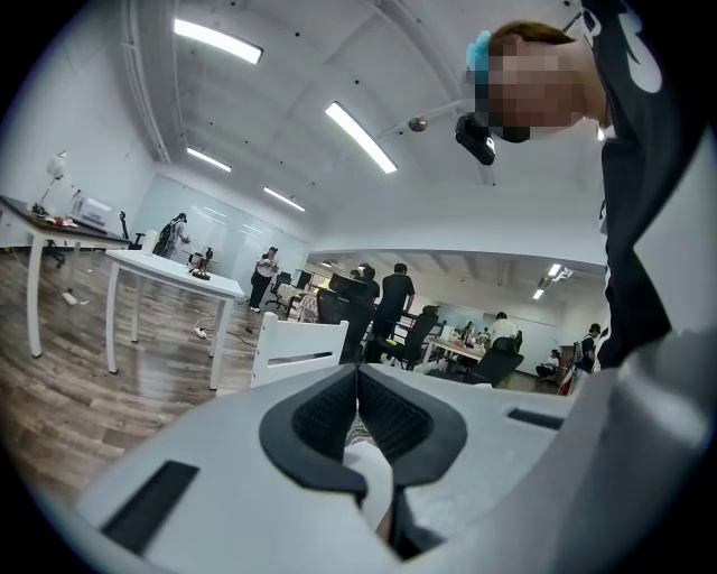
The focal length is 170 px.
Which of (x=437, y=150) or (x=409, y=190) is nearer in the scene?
(x=437, y=150)

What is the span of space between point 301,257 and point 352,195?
263.0 centimetres

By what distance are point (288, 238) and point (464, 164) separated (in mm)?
5008

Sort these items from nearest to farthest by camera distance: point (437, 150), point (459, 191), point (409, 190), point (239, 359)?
point (239, 359)
point (437, 150)
point (459, 191)
point (409, 190)

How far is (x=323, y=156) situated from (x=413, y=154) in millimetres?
1927

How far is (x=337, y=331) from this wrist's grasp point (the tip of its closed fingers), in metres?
0.540

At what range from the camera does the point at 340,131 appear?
2.408 meters

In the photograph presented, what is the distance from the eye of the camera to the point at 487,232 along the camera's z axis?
6.986ft

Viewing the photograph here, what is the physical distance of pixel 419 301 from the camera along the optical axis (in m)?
5.933

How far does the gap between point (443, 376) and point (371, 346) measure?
4.004ft

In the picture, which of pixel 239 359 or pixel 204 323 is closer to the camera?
pixel 239 359

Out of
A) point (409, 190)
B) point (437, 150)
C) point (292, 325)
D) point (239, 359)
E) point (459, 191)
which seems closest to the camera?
point (292, 325)

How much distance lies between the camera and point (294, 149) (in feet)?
10.026

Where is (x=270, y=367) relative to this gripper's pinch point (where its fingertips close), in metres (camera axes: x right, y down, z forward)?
(-0.234, 0.169, 0.283)

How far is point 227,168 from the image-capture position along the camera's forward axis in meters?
2.904

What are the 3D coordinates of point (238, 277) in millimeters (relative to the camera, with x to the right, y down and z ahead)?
(-3440, -178, 4347)

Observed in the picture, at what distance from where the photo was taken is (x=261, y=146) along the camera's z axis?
303.6 centimetres

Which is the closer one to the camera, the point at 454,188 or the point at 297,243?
the point at 454,188

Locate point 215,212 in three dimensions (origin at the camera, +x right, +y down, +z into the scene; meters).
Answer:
(-3.802, -1.934, 3.595)

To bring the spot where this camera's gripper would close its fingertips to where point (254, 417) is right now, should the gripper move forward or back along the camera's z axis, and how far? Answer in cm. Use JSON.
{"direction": "back", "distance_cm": 4.8}

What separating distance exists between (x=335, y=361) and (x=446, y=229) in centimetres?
287.7

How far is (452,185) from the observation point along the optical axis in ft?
8.868

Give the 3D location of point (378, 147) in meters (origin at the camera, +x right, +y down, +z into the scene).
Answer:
(0.279, -1.710, 1.768)

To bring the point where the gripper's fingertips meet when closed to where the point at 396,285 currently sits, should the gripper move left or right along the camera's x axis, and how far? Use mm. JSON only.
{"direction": "right", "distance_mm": 596}

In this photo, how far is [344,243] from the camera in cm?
461.9

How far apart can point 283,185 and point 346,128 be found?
382.4 centimetres

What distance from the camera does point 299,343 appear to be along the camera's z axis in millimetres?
470
